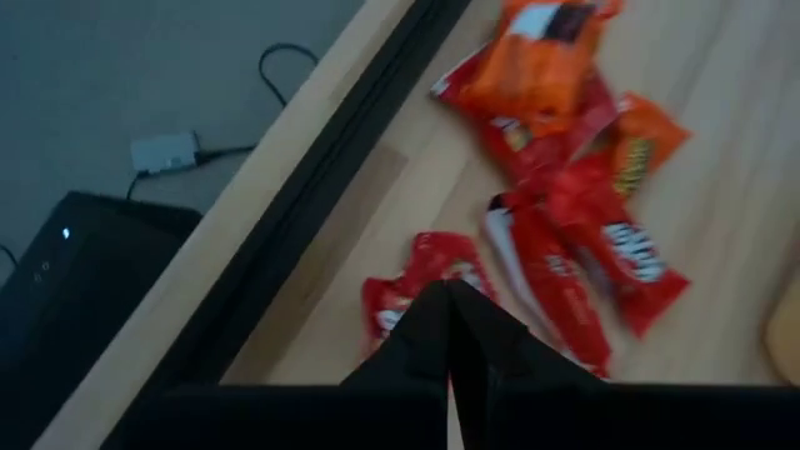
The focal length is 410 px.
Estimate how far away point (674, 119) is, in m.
0.217
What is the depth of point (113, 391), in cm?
13.9
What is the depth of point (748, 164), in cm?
22.3
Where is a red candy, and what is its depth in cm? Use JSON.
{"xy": [615, 248], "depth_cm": 17.2}
